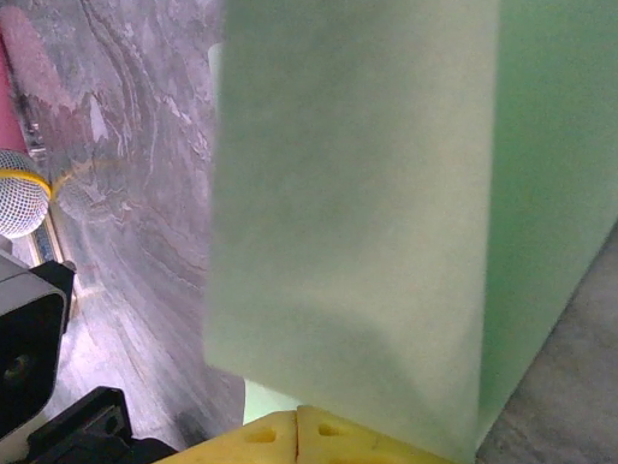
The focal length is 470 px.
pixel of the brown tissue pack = no brown tissue pack in this image
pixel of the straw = not in view
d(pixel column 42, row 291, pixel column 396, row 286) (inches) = 3
